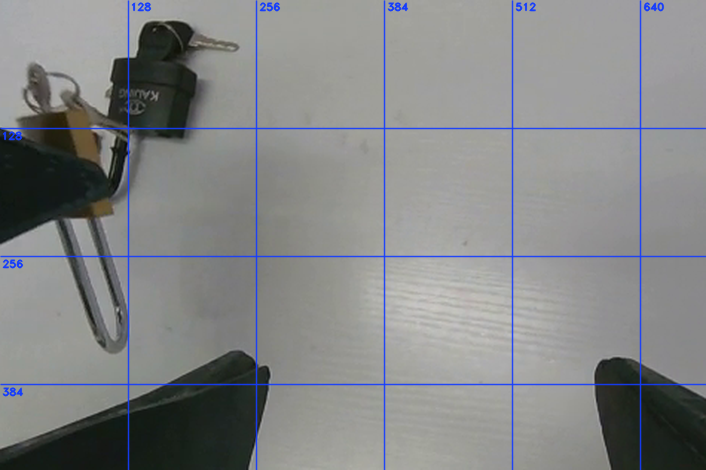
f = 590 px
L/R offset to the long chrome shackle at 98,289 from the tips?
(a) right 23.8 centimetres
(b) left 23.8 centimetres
(b)
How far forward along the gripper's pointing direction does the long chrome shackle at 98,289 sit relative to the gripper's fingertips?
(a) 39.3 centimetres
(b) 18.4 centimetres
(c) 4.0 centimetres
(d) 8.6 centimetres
(b)
